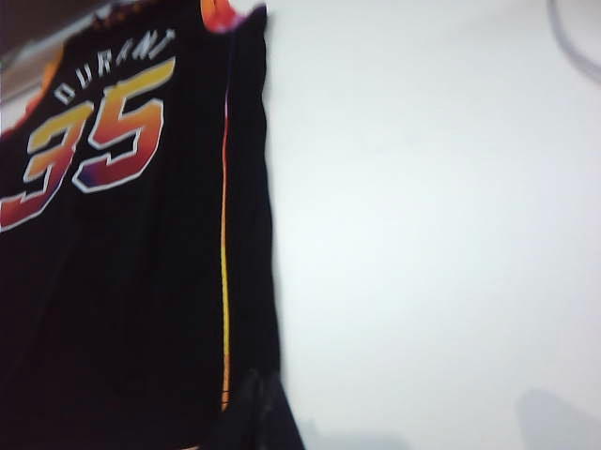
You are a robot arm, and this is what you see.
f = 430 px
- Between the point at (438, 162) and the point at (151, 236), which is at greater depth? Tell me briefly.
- The point at (151, 236) lies farther out.
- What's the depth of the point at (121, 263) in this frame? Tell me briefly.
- I'd say 32.3 cm.
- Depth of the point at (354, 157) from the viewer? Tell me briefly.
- Roughly 29.1 cm from the viewpoint.
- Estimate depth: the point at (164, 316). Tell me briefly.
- 28.3 cm, roughly.
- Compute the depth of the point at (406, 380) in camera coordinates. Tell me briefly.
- I'd estimate 20.1 cm.
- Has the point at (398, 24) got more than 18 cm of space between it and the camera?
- yes
